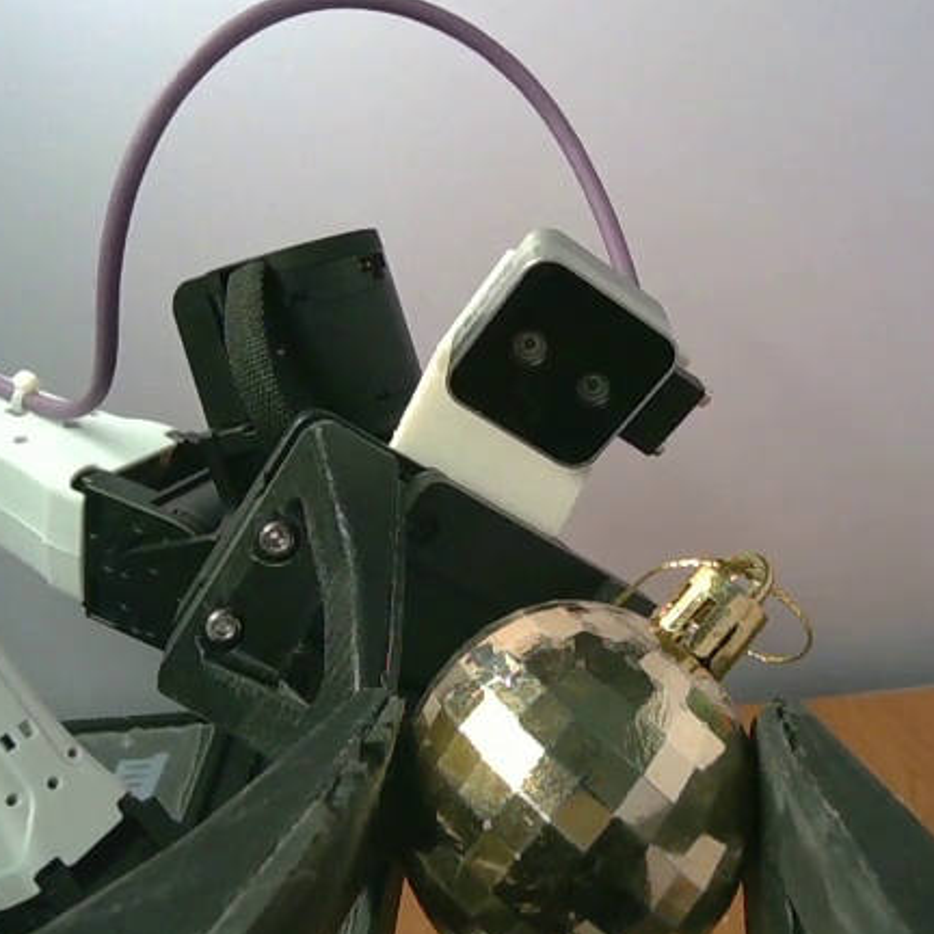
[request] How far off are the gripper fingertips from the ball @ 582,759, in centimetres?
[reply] I'd put it at 2.1 cm.
